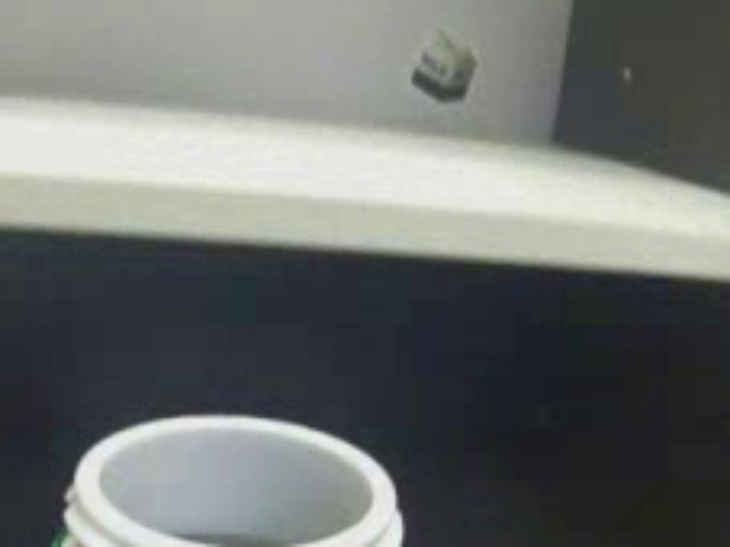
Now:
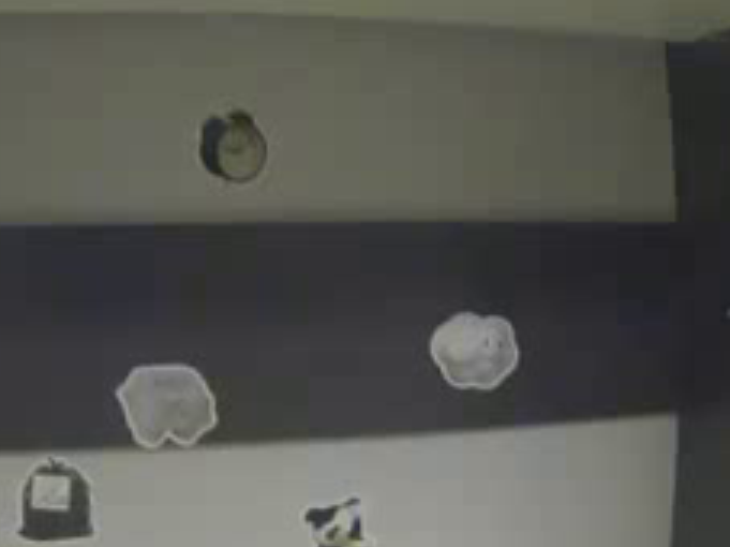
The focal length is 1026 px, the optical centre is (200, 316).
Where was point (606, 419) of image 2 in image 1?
out of view
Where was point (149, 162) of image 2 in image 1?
out of view
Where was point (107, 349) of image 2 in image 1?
out of view
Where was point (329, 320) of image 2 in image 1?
out of view
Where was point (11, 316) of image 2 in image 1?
out of view
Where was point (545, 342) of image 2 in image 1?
out of view
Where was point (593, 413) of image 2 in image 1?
out of view
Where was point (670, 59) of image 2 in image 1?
out of view
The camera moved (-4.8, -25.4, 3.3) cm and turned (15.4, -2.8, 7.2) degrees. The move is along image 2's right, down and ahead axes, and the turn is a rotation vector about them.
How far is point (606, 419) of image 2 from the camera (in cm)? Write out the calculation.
Match in image 1: out of view, so can't triangulate
Estimated depth ≈ 52.1 cm
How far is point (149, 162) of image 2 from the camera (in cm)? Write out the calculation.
Match in image 1: out of view, so can't triangulate
Estimated depth ≈ 48.5 cm
